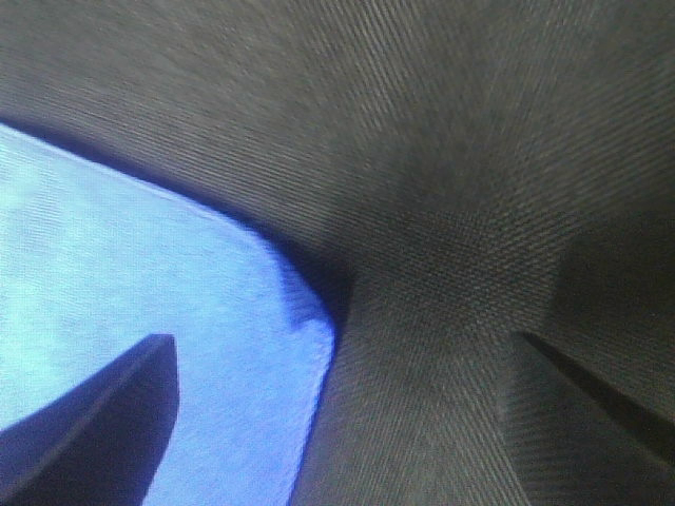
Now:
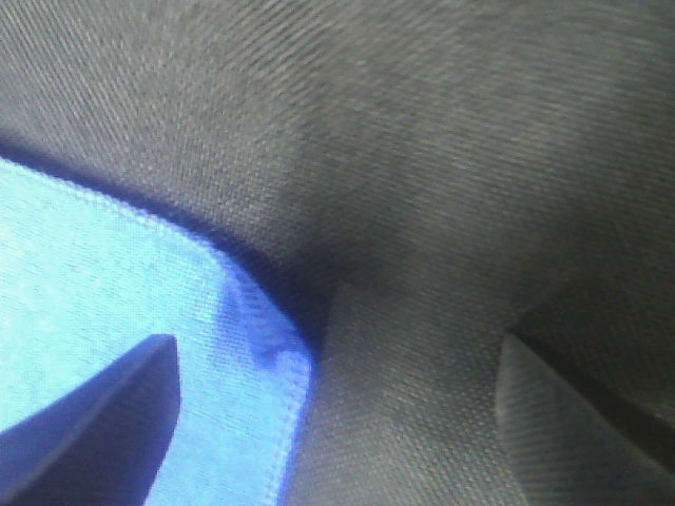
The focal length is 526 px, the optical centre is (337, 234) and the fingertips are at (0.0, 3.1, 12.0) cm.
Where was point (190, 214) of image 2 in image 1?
[241, 210]
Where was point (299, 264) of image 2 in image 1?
[328, 252]
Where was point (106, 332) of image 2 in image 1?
[165, 307]
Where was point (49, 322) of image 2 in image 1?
[120, 298]
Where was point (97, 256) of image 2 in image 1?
[164, 244]
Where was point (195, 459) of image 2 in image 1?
[233, 420]
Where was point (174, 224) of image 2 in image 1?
[228, 217]
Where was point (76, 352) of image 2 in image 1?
[138, 325]
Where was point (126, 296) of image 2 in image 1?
[183, 278]
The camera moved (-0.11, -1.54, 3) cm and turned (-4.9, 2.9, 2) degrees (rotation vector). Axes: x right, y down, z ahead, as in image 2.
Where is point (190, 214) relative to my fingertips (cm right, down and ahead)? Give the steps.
In image 1: (241, 210)
Lens distortion: small
With the camera's turn undone = (241, 210) rotated by (4.9, -2.9, -2) degrees = (211, 168)
Shift in y = 168 - 214 = -46 px
Pixels from centre = 168 - 234 = -66 px
Depth = (focal length × move down - pixels from centre × move ahead) / shift = (526 × (-1.54) - (-66) × 3) / (-46) = (-810.04 - (-198)) / (-46) = -612.04 / (-46) = 13.3 cm
Right of the camera = (x - centre x) × depth / focal length = (190 - 337) × 13.3 / 526 = -3.7 cm
Down from the camera = (y - centre y) × depth / focal length = (214 - 234) × 13.3 / 526 = -0.5 cm
Offset = (right, down, depth) - fingertips = (-3.7, -0.5, 13.3) - (0.0, 3.1, 12.0) = (-3.7, -3.6, 1.3) cm
Between the fingers? no
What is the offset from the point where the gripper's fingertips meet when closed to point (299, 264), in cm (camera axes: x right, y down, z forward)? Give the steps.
In image 1: (328, 252)
Lens distortion: small
With the camera's turn undone = (328, 252) rotated by (4.9, -2.9, -2) degrees = (301, 208)
Shift in y = 208 - 264 = -56 px
Pixels from centre = 208 - 234 = -26 px
Depth = (focal length × move down - pixels from centre × move ahead) / shift = (526 × (-1.54) - (-26) × 3) / (-56) = (-810.04 - (-78)) / (-56) = -732.04 / (-56) = 13.1 cm
Right of the camera = (x - centre x) × depth / focal length = (299 - 337) × 13.1 / 526 = -0.9 cm
Down from the camera = (y - centre y) × depth / focal length = (264 - 234) × 13.1 / 526 = 0.7 cm
Offset = (right, down, depth) - fingertips = (-0.9, 0.7, 13.1) - (0.0, 3.1, 12.0) = (-0.9, -2.4, 1.1) cm
Between the fingers? no
